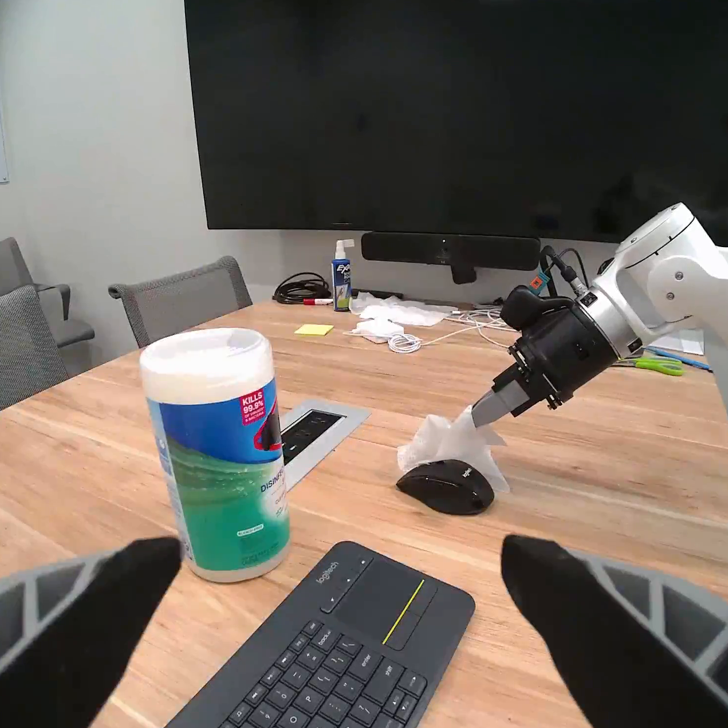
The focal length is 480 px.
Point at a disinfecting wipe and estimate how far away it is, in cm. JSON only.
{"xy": [210, 377], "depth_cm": 34.6}
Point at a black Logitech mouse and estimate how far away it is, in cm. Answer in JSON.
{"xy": [447, 486], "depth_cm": 51.2}
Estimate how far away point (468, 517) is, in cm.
51.1
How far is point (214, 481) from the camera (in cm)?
38.1
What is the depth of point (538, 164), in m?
1.026
